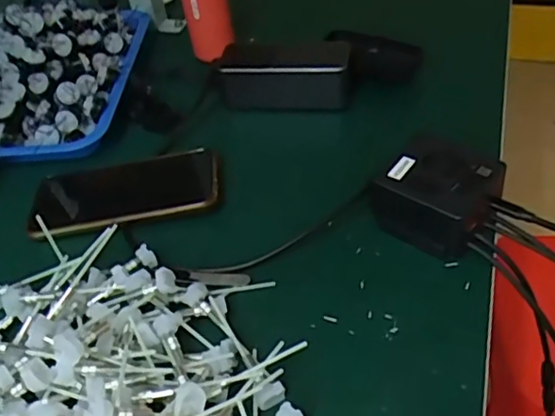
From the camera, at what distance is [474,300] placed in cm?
40.1

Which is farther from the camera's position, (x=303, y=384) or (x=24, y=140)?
(x=24, y=140)

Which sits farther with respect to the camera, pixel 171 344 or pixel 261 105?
pixel 261 105

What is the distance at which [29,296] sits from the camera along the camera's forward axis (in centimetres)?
40.9

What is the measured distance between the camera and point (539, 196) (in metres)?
1.62

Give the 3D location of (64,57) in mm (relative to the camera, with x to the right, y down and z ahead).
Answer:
(-219, -155, 598)

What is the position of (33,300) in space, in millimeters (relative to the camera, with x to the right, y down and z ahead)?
(-174, 66, 412)

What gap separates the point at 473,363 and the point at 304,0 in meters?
0.92

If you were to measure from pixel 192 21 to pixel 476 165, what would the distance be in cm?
36.8

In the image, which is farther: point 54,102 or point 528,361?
point 528,361

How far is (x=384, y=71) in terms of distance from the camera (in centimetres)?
62.3

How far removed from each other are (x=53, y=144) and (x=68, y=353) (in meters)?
0.27

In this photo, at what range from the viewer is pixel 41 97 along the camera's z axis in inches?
22.51

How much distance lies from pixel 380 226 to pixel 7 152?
13.91 inches

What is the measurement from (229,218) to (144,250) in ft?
0.29

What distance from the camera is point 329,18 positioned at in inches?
44.12

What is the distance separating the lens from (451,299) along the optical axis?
0.41 meters

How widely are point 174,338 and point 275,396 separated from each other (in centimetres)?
7.7

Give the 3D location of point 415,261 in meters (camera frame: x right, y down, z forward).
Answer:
(0.105, 0.040, 0.434)

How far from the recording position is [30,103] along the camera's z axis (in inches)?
22.18

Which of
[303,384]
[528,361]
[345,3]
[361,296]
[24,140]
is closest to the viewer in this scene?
[303,384]

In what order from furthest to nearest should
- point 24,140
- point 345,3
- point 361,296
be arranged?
point 345,3 → point 24,140 → point 361,296

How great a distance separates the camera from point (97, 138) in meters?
0.56
